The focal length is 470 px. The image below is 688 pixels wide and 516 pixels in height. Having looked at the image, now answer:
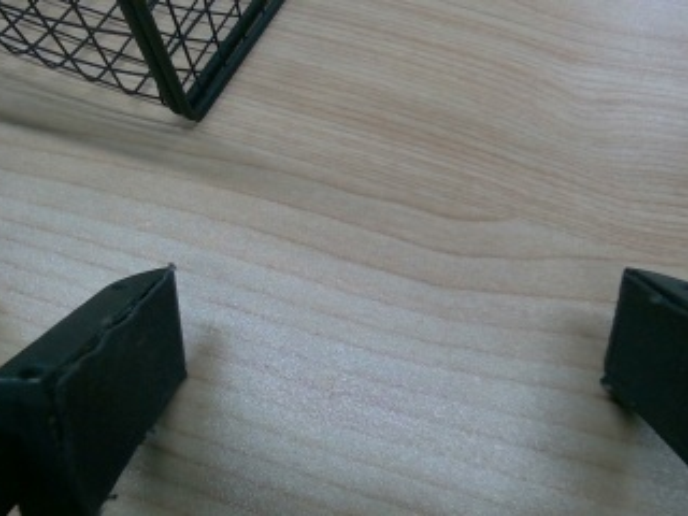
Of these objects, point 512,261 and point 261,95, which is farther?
point 261,95

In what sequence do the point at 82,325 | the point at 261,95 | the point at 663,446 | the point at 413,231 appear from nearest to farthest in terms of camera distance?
the point at 82,325 < the point at 663,446 < the point at 413,231 < the point at 261,95

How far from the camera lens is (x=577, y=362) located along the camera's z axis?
0.096 metres

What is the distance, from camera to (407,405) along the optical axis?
0.093 meters

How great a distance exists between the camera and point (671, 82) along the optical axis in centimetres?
13.3

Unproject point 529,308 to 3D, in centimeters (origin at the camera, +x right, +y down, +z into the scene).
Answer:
(4.1, 1.1, 10.2)

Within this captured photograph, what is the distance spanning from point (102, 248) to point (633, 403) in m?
0.116

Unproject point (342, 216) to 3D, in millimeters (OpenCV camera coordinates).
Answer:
(0, -10, 114)

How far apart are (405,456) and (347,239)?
4.9cm

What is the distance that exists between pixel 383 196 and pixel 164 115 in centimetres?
6.7

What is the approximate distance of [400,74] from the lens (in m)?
0.137

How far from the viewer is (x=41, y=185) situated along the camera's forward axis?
121 millimetres

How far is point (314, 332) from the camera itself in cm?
10.1

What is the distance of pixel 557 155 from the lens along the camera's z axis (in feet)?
0.398

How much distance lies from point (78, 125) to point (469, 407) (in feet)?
0.409

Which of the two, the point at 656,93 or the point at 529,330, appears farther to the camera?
the point at 656,93

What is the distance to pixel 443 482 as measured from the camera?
0.282ft
